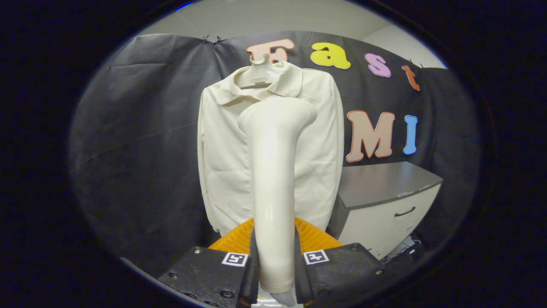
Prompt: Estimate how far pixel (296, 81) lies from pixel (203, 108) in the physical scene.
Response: 27.3 centimeters.

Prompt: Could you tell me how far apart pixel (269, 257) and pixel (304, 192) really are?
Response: 26.4 centimeters.

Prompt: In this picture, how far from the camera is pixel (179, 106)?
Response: 45.3 centimeters.

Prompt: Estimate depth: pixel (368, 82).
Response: 54.5 centimeters.

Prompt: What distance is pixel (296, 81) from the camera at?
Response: 30.0 centimeters.

